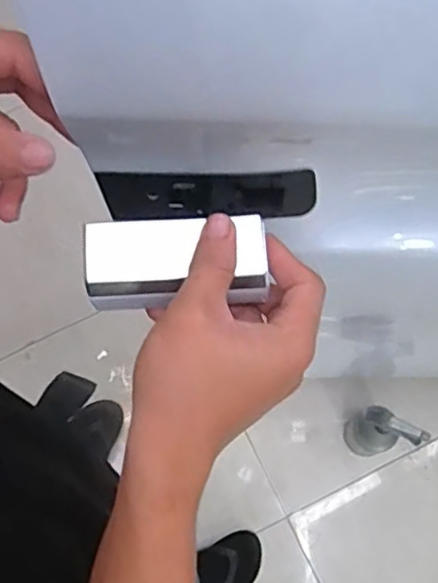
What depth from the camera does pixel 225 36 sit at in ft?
1.033

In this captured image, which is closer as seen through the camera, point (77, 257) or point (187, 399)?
point (187, 399)

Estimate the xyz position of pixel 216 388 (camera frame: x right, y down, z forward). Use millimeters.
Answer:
(-1, 47, 301)

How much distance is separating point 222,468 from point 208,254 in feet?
3.461

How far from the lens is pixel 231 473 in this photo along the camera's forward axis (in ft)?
4.263

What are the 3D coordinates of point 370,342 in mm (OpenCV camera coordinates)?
(268, 91, 1094)

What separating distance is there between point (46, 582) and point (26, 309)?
48.35 inches

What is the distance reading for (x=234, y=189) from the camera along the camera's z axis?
376 millimetres

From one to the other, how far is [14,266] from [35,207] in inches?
5.91

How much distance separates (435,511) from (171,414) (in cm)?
118.8

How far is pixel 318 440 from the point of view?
132.4 centimetres

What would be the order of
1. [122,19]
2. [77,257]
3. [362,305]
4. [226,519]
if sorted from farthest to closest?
1. [77,257]
2. [226,519]
3. [362,305]
4. [122,19]

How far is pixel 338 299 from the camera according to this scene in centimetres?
105.9

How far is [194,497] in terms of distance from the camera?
295 mm

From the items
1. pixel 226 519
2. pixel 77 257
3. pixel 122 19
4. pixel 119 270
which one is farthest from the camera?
pixel 77 257

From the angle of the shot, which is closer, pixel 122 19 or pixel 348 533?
pixel 122 19

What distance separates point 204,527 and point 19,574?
3.279ft

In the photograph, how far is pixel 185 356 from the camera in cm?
30.1

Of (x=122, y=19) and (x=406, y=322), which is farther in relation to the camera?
(x=406, y=322)

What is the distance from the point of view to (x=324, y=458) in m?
1.306

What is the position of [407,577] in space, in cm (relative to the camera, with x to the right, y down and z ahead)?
(39.5, 59.9, 126.9)

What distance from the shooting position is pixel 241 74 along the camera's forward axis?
0.331m

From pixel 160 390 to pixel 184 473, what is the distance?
4.1cm
